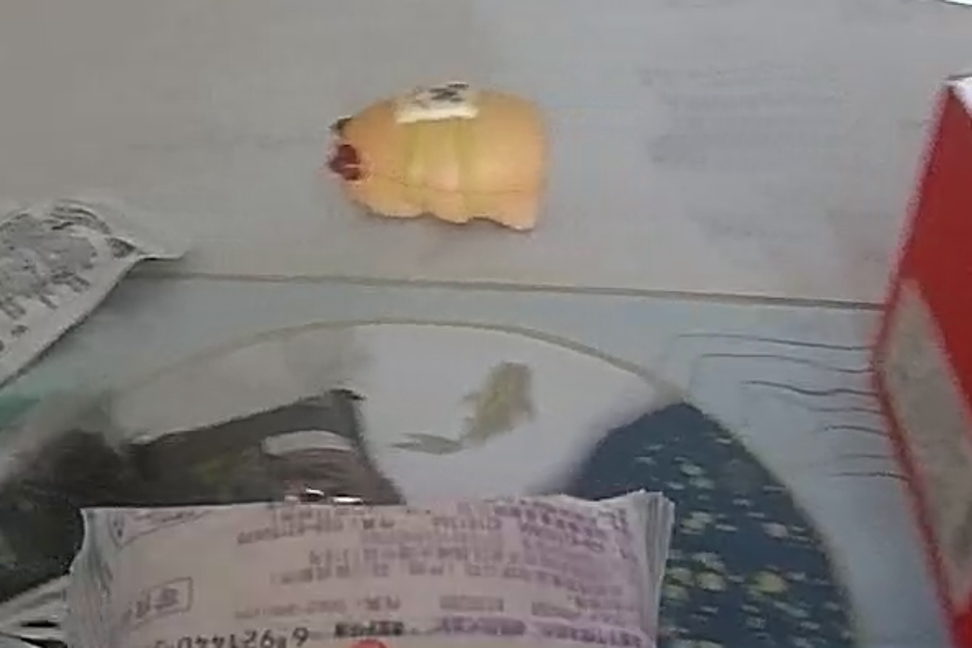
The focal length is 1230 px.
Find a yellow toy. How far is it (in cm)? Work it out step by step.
Position in the image: (451, 157)
Edge pixels: (328, 142), (548, 162)
Apparent size = sqrt((548 - 328)**2 + (162 - 142)**2) = 221 px
Actual size ~ 7.7 cm
Depth = focal length * actual size / apparent size = 1230 * 7.7 / 221 = 42.9 cm
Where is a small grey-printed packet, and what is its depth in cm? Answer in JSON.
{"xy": [37, 272], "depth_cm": 39.7}
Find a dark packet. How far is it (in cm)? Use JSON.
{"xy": [168, 469], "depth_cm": 32.1}
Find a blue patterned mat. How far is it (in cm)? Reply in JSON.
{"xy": [747, 568], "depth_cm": 32.3}
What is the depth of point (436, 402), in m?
0.371
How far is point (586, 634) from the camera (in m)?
0.136
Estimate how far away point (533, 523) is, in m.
0.146
